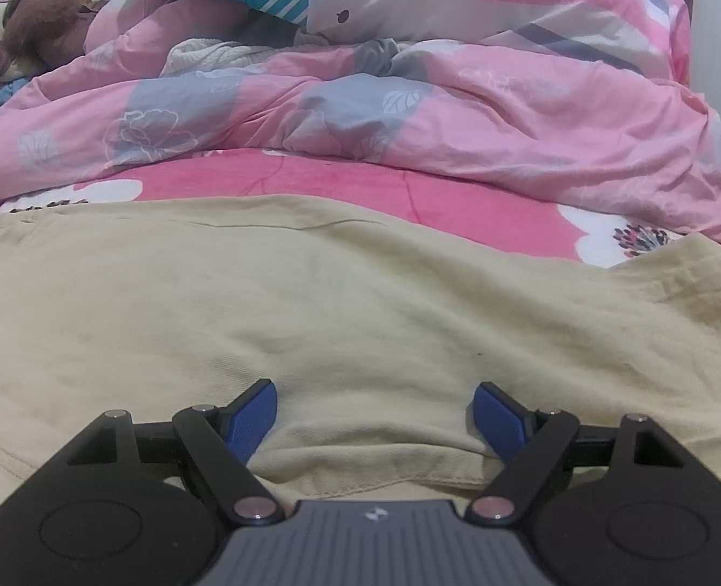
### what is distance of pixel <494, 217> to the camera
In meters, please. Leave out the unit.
0.340

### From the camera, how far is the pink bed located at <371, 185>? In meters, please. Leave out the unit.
0.376

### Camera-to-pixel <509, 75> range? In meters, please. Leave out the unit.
0.447

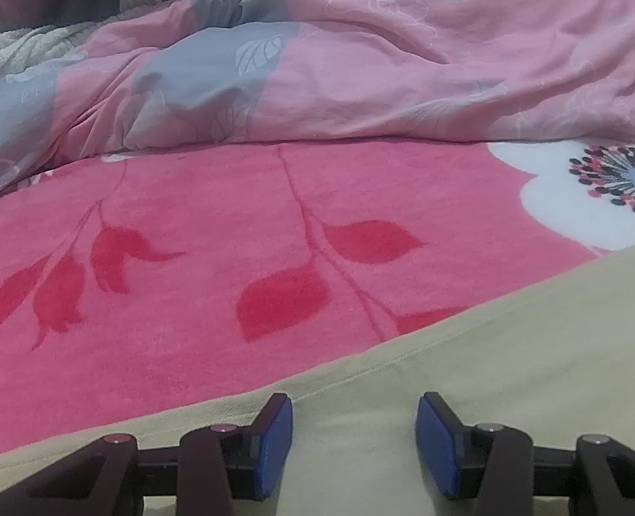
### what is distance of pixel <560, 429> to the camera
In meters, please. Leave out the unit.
0.129

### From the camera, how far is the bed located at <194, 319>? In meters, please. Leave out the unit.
0.216

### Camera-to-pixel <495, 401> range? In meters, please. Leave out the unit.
0.142

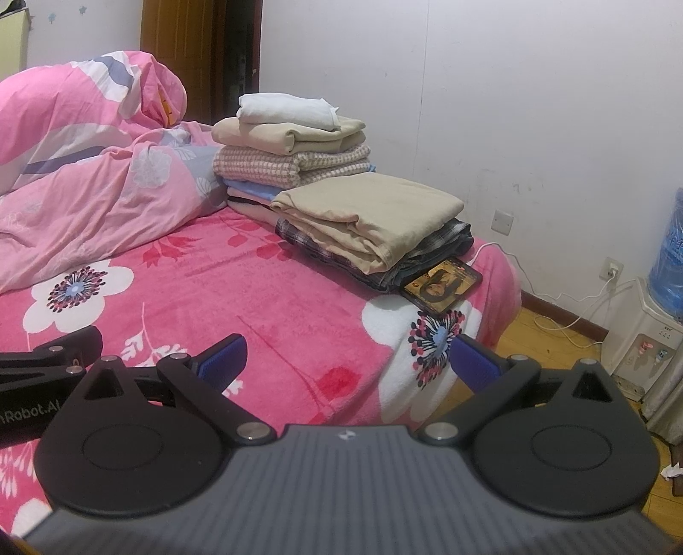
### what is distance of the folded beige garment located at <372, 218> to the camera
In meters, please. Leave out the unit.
0.403

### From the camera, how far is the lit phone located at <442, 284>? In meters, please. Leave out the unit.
0.482

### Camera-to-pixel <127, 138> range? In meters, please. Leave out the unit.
0.611

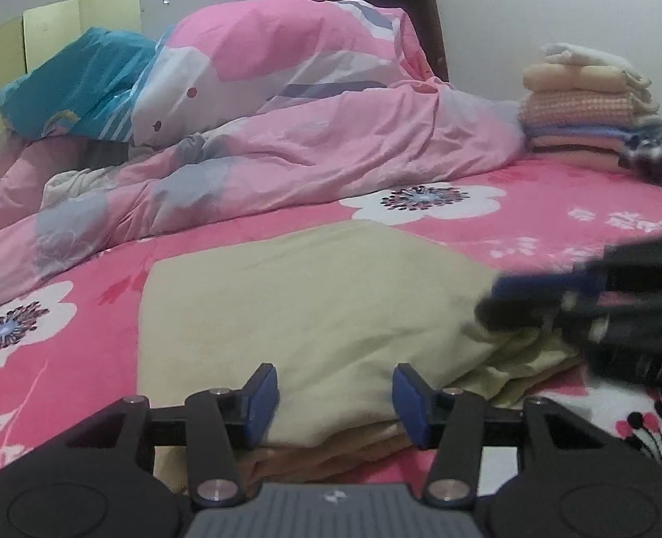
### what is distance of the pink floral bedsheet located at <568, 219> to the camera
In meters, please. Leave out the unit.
0.388

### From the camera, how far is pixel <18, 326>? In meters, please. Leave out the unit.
0.361

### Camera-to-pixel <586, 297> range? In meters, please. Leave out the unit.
0.141

